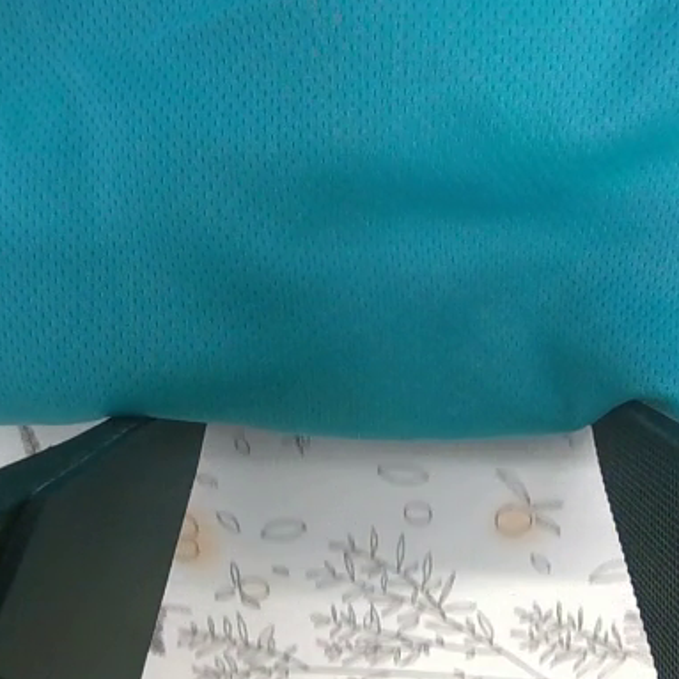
What is the projected distance from the fingertips to the teal cloth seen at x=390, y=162 along the approach direction (mm)?
15 mm from the fingertips.
Sighting down the gripper, is the teal cloth within 30 mm of that line? (Y/N)
N.
